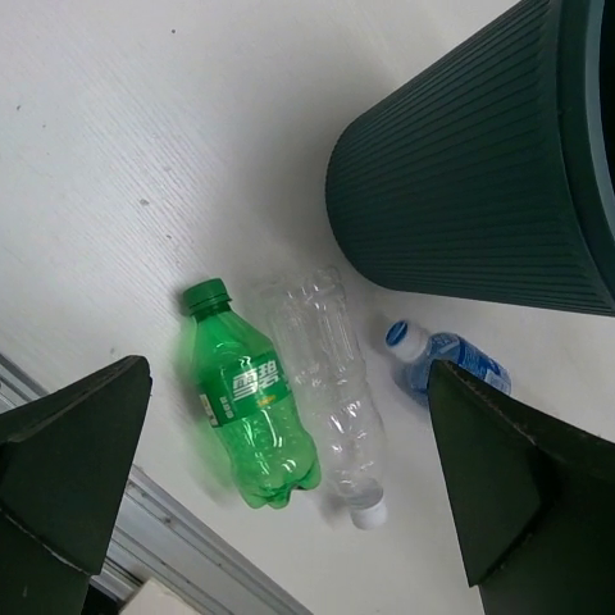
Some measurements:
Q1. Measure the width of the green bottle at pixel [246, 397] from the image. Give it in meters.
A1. 0.057

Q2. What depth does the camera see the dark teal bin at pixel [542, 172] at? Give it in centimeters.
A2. 21.3

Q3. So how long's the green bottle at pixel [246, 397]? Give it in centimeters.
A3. 16.0

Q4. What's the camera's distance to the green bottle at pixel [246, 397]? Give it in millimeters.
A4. 329

